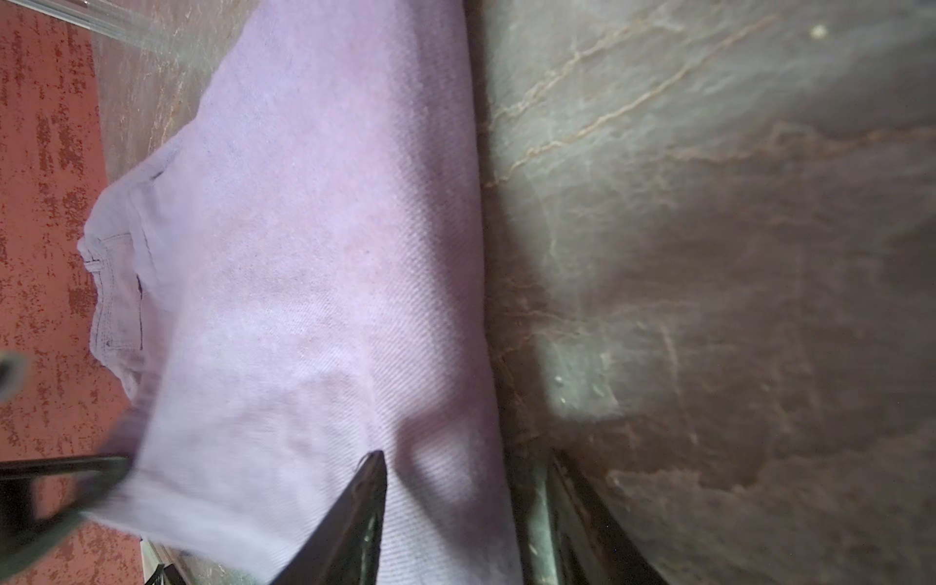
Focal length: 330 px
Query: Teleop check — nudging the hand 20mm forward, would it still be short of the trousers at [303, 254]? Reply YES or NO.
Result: YES
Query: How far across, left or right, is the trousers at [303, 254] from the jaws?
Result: Left by 59mm
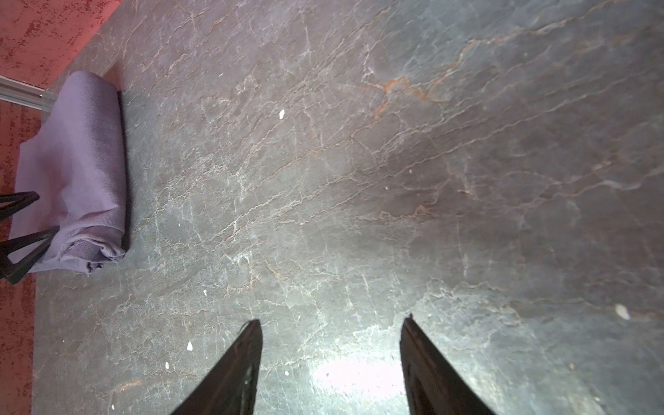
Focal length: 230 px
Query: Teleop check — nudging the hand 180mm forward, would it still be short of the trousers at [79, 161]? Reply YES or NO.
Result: YES
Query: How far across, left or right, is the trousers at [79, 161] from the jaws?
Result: Left by 352mm
